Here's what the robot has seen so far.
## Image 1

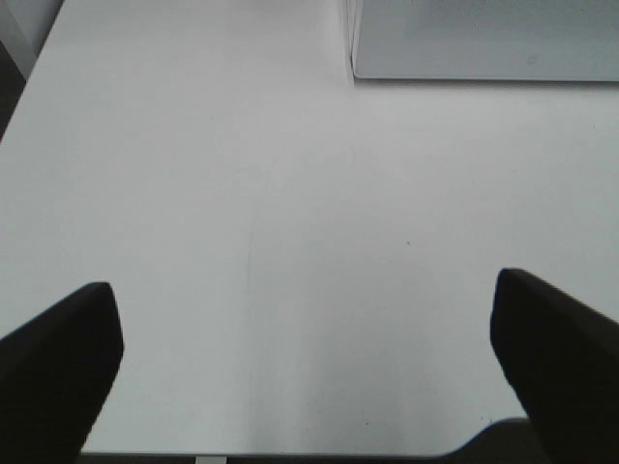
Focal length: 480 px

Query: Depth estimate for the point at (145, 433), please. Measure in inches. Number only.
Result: 12.5
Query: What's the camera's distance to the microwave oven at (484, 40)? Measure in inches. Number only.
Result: 18.2
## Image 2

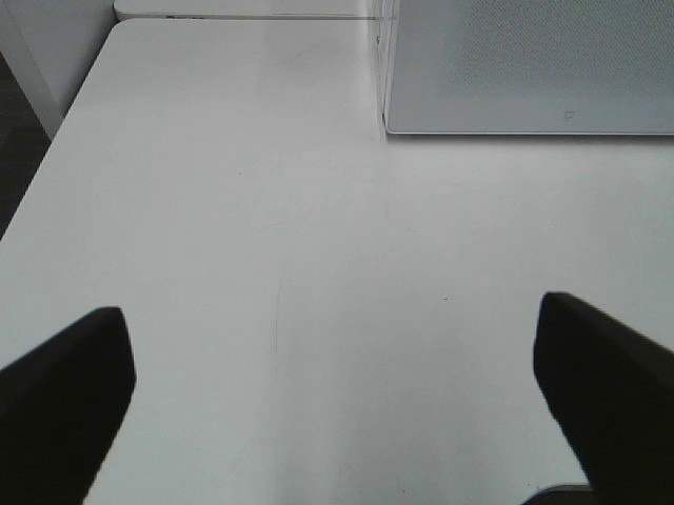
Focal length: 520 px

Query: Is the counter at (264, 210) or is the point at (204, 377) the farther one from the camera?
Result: counter at (264, 210)
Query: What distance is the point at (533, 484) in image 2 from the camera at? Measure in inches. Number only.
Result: 13.2
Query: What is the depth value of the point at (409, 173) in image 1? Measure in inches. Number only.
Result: 17.4
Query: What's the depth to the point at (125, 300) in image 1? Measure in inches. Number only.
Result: 14.6
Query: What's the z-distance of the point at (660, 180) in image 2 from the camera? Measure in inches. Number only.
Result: 20.0
